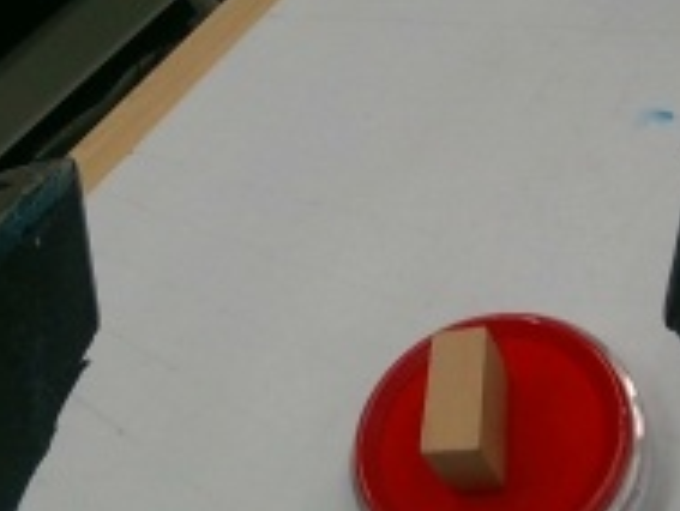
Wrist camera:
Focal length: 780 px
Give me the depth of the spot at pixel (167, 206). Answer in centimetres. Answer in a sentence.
The spot at pixel (167, 206) is at a depth of 37.7cm.
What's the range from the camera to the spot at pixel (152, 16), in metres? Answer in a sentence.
In camera coordinates, the spot at pixel (152, 16) has a depth of 1.794m.
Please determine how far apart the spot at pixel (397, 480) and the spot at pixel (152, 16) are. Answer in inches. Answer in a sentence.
The actual distance between the spot at pixel (397, 480) and the spot at pixel (152, 16) is close to 69.2in.
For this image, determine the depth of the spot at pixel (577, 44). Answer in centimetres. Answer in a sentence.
From the viewpoint of this photo, the spot at pixel (577, 44) is 32.2cm away.
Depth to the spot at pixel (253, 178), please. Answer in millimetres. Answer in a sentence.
The range from the camera to the spot at pixel (253, 178) is 360mm.
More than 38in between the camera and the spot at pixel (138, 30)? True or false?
true
